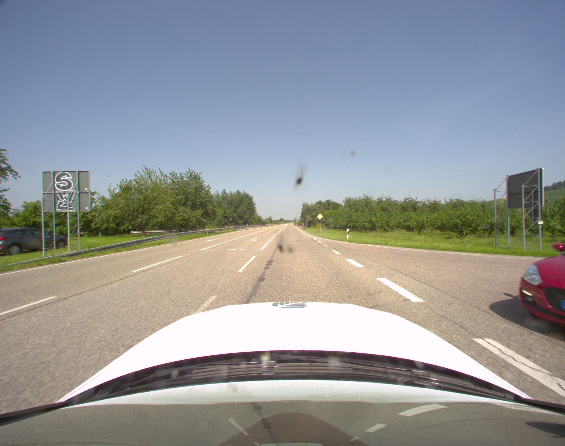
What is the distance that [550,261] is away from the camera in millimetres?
3033

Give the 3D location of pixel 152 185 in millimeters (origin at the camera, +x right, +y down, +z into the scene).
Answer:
(-17548, -4726, 27719)

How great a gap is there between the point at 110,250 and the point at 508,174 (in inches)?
863

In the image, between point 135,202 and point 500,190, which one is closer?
point 500,190

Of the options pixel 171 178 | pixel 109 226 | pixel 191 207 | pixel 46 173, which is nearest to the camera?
pixel 46 173

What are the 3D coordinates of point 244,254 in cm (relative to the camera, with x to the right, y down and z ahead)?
(-201, 155, 1011)

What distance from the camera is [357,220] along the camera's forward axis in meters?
32.9

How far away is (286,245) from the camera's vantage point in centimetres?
1415

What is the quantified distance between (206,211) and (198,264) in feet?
90.2

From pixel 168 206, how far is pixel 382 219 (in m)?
28.6

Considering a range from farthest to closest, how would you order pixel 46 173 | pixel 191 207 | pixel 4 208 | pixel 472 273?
pixel 191 207 → pixel 4 208 → pixel 46 173 → pixel 472 273

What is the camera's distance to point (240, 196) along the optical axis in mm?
74959

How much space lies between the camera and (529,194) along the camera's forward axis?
34.2ft

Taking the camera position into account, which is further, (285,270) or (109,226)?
(109,226)

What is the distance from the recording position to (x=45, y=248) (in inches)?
513

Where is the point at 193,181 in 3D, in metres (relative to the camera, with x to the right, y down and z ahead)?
(-14.68, -6.33, 33.21)

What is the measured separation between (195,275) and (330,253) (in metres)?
6.30

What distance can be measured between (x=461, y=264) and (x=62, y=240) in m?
22.4

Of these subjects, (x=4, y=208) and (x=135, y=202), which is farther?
(x=135, y=202)

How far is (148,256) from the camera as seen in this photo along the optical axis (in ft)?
32.1

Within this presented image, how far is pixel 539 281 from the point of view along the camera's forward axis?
287 centimetres

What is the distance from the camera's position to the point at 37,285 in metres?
5.24

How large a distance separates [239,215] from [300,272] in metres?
68.2
